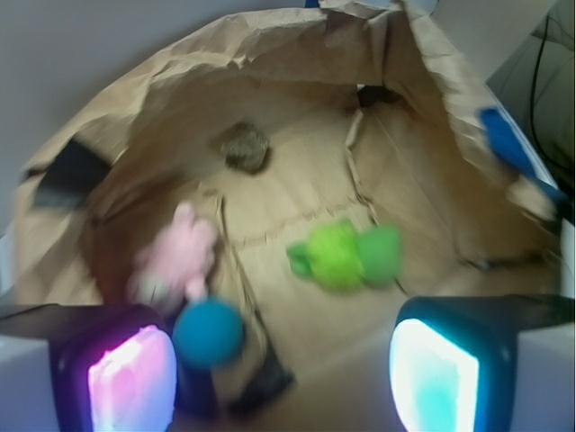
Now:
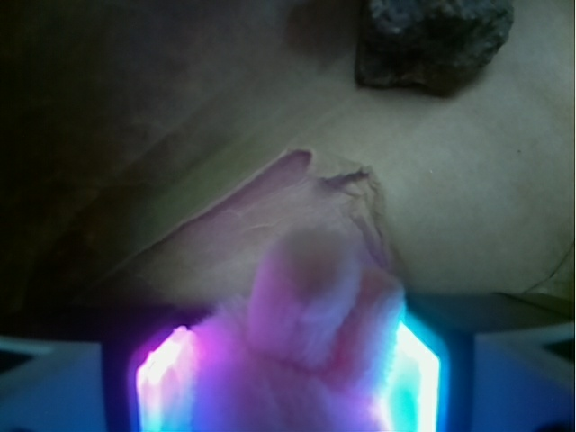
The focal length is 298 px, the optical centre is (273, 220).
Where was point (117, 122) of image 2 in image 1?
[152, 162]
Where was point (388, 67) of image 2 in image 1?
[233, 163]
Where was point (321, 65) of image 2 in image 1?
[217, 157]
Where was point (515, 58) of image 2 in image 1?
[277, 166]
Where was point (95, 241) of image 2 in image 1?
[132, 196]
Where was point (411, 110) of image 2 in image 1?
[240, 176]
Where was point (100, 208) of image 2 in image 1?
[137, 186]
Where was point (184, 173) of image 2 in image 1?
[167, 181]
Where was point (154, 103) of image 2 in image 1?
[163, 159]
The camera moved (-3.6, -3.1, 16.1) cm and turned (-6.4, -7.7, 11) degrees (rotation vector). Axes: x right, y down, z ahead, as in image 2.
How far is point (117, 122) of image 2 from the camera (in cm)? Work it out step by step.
Match in image 1: (152, 162)
Lens distortion: small
Without the rotation = (152, 162) rotated by (6.4, 7.7, -11) degrees = (182, 150)
Disparity in x = 182 - 117 = 65 px
Pixels from centre = 182 - 273 = -91 px
Depth = (focal length * move right - pixels from centre * move ahead) / disparity = (298 * (-3.6) - (-91) * 16.1) / 65 = (-1072.8 - (-1465.1)) / 65 = 392.3 / 65 = 6.0 cm
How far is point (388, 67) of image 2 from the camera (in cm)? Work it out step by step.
Match in image 1: (233, 163)
Lens distortion: small
Without the rotation = (233, 163) rotated by (6.4, 7.7, -11) degrees = (259, 134)
Disparity in x = 259 - 388 = -129 px
Pixels from centre = 259 - 273 = -14 px
Depth = (focal length * move right - pixels from centre * move ahead) / disparity = (298 * (-3.6) - (-14) * 16.1) / (-129) = (-1072.8 - (-225.4)) / (-129) = -847.4 / (-129) = 6.6 cm
